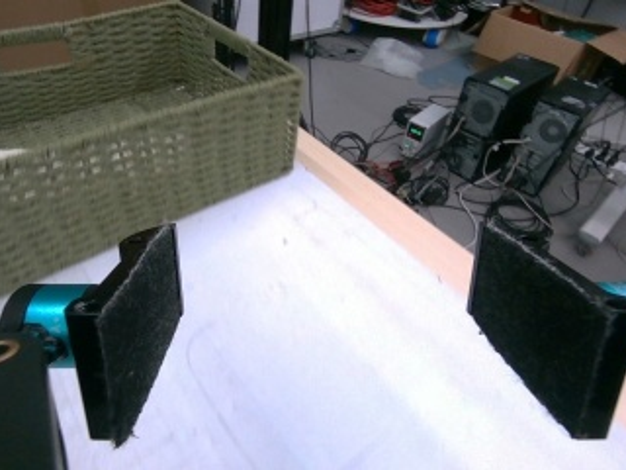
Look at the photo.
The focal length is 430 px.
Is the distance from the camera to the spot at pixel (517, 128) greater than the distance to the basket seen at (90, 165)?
Yes.
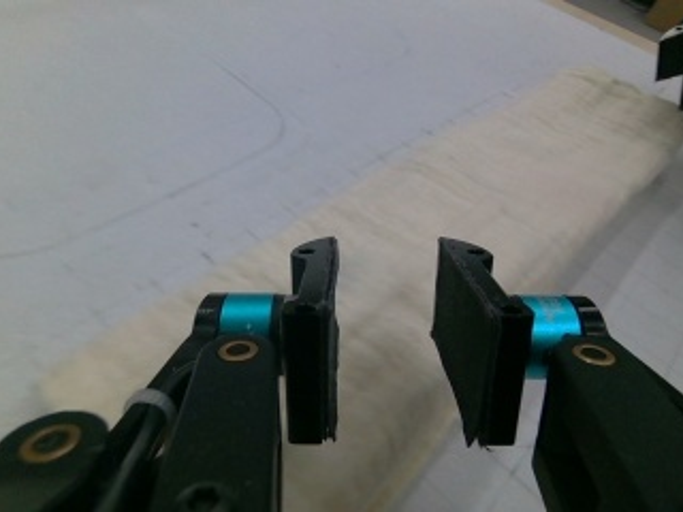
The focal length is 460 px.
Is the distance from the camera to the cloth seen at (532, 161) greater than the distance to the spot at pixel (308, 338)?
Yes.
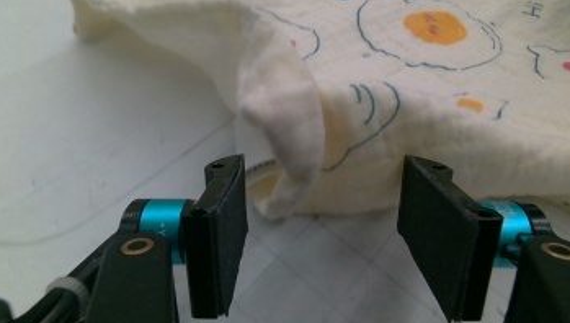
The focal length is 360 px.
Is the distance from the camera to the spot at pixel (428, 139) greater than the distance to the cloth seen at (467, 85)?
No.
